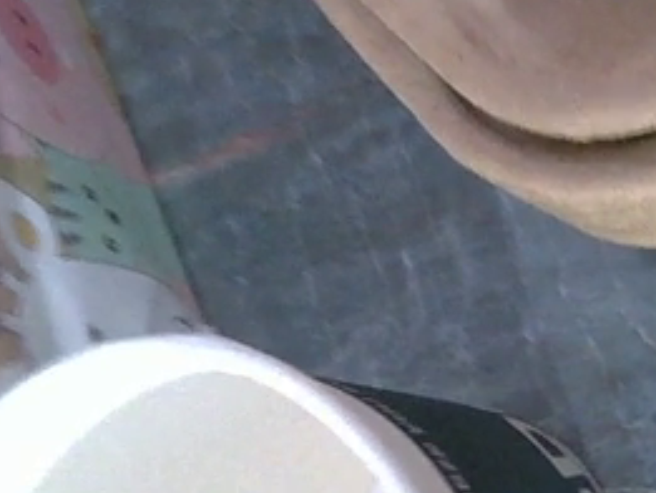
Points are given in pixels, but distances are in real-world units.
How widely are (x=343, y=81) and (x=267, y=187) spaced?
0.109 ft

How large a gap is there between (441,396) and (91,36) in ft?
0.48

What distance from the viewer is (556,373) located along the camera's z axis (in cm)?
21.1

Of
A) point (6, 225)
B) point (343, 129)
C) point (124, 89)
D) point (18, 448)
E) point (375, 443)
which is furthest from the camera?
point (124, 89)

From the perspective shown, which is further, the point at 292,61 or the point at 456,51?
the point at 292,61

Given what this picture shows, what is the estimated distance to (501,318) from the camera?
0.22 meters

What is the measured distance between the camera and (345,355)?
0.24 meters

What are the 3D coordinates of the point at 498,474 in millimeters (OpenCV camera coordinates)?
(26, 35, 149)

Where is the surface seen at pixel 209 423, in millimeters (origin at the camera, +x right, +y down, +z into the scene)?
(-17, 26, 149)

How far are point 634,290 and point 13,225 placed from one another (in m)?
0.13

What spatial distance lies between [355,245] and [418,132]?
0.103ft

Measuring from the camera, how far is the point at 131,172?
0.27m

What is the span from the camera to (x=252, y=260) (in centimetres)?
25.7

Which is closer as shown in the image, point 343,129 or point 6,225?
point 6,225

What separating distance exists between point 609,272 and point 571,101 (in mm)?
98

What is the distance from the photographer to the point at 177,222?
27.2cm

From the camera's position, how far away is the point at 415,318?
0.23 metres

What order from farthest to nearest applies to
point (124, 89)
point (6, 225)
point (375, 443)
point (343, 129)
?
point (124, 89) > point (343, 129) > point (6, 225) > point (375, 443)

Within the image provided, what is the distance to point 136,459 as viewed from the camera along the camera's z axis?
0.15 meters

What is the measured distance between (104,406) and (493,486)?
5.7 cm

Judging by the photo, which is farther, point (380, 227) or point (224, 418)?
point (380, 227)

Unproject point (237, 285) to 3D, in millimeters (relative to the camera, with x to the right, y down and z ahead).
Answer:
(-22, 10, 259)

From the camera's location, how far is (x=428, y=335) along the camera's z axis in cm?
22.9
